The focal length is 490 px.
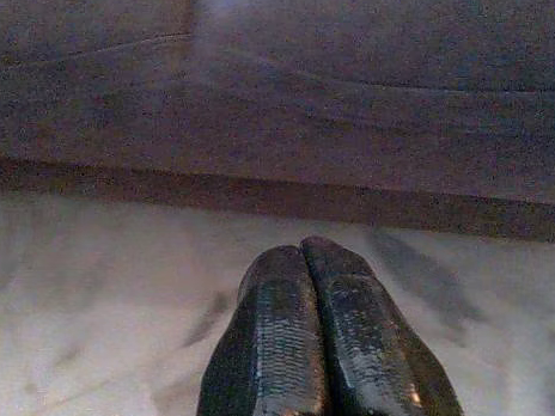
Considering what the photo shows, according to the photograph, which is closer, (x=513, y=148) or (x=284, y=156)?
(x=513, y=148)

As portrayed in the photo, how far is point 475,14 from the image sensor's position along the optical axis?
405 mm

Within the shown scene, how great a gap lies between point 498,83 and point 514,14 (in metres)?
0.053

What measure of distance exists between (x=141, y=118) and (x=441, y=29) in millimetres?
304

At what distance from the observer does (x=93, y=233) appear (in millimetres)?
875

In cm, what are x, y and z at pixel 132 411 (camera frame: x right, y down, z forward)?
(-21.5, 30.0, 69.6)

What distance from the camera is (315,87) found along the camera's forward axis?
44.8cm

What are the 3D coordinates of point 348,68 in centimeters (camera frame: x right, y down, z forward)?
(6.1, -12.2, 43.5)

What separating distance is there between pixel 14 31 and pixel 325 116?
325mm

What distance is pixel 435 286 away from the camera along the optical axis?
755 millimetres

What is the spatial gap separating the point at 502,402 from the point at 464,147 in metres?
0.398

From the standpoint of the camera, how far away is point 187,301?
803mm

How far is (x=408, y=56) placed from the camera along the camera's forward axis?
16.57 inches

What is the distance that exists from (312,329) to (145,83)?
1.541ft

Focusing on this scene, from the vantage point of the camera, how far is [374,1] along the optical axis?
1.395 feet

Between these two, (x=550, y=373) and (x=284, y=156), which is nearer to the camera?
(x=284, y=156)

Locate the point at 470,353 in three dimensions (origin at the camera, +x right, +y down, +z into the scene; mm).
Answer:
(275, 208, 690)

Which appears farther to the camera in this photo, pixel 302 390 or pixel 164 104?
pixel 164 104

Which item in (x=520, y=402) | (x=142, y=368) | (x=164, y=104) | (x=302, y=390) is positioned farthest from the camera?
(x=142, y=368)

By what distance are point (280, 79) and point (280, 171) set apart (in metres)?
0.116

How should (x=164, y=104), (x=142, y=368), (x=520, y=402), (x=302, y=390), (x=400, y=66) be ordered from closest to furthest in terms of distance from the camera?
(x=302, y=390) < (x=400, y=66) < (x=164, y=104) < (x=520, y=402) < (x=142, y=368)

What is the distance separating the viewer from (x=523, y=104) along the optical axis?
16.22 inches

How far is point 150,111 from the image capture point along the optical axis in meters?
0.509
